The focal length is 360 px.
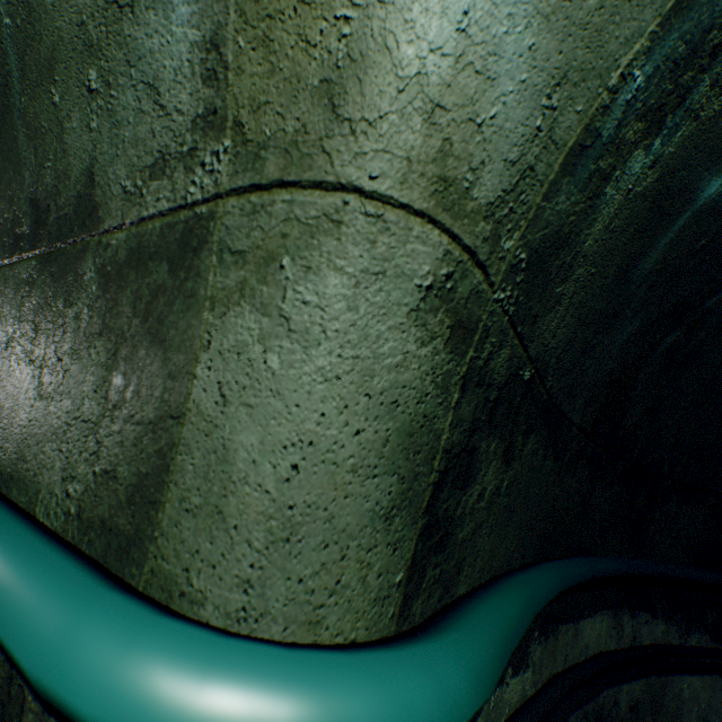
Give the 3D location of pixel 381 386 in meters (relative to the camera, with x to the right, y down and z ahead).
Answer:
(0.03, 0.04, 0.51)

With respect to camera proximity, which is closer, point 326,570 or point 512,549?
point 326,570

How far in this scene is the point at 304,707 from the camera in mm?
354

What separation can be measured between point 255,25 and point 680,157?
124cm

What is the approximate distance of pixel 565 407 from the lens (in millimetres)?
1463

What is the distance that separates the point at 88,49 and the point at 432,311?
3.26ft

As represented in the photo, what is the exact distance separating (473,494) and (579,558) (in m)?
1.24

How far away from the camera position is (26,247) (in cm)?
105

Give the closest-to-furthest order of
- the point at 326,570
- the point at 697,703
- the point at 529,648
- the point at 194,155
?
the point at 326,570
the point at 194,155
the point at 529,648
the point at 697,703

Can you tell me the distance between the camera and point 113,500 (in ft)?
1.90

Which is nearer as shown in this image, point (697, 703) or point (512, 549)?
point (512, 549)

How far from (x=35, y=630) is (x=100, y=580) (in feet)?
0.23

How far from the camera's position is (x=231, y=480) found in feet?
1.55

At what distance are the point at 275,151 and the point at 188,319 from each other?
288mm

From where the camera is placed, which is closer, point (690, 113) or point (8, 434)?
point (8, 434)

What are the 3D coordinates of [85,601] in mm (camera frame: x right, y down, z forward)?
(-315, 275, 412)

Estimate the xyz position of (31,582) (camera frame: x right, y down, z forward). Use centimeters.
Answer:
(-41, 28, 45)

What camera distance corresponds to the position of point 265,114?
0.54 metres

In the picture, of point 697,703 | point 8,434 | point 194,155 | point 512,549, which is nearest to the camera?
point 194,155

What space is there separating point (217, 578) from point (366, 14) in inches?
30.1

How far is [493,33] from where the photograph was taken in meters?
0.51

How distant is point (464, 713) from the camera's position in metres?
0.44

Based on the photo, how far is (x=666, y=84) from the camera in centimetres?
82
